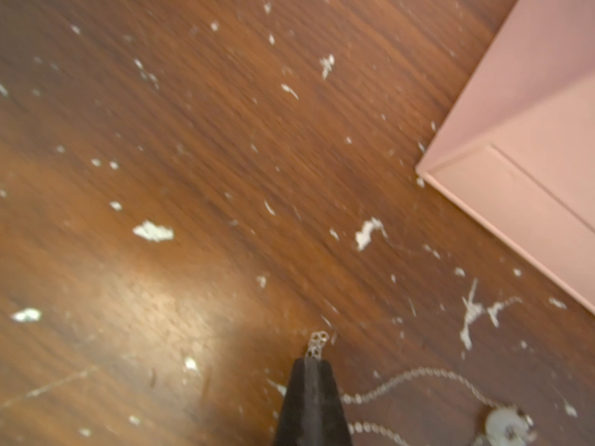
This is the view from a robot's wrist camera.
Question: Give the 3D distance separating the point at x=149, y=272 and the point at x=348, y=181. Measure in meters. Number only.
Answer: 0.090

Question: the depth at the desk seen at x=167, y=154 (meters)? Number only.
Answer: 0.104

Question: What is the distance between the camera and the point at x=133, y=325 (meters)? Number only.
Answer: 0.095

Question: Distance of the point at x=227, y=70 from the lens (meters)? Number only.
Answer: 0.111

Question: I want to know how far the point at x=280, y=103 is from the camera. Measure in meters. Number only.
Answer: 0.113

